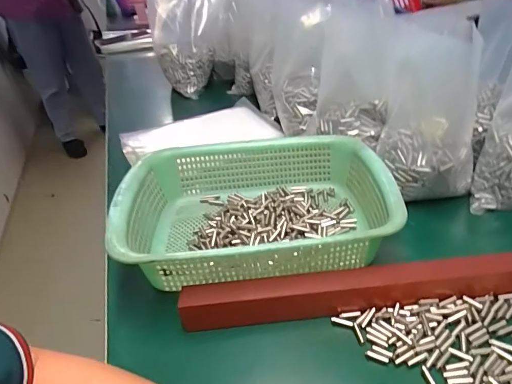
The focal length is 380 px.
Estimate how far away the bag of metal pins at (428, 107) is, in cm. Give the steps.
Edges: (438, 16), (424, 199)
Actual size ≈ 23.9 cm
Size in the image = √((438 - 424)² + (199 - 16)²) = 184 px
Depth = focal length × actual size / size in the image = 380 × 23.9 / 184 = 49.4 cm
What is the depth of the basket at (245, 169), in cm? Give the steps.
Edges: (104, 237), (403, 200)
Actual size ≈ 35.6 cm
Size in the image = √((403 - 104)² + (237 - 200)²) = 301 px
Depth = focal length × actual size / size in the image = 380 × 35.6 / 301 = 44.9 cm
